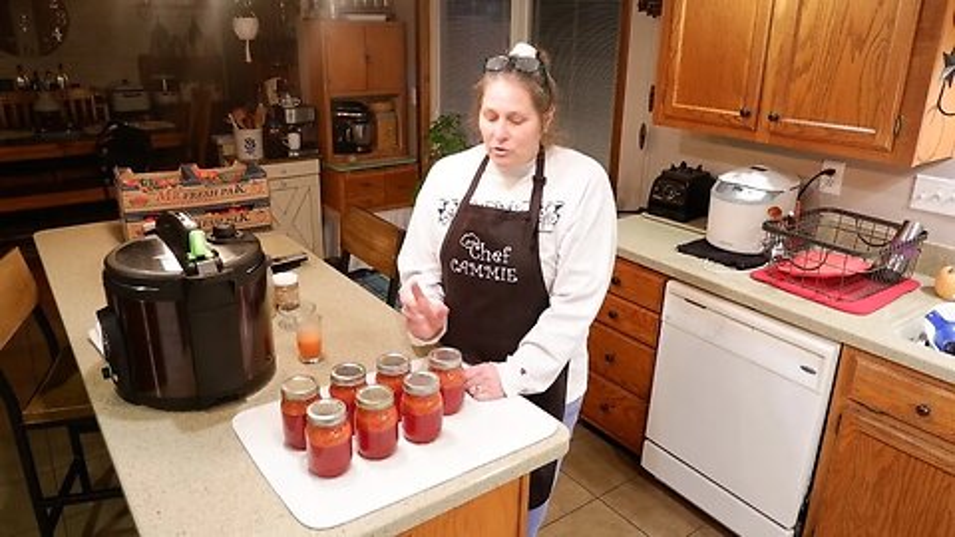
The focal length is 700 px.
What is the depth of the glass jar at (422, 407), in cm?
115.6
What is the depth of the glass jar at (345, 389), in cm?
118.0
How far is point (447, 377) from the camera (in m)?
1.256
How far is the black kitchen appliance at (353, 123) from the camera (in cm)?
425.6
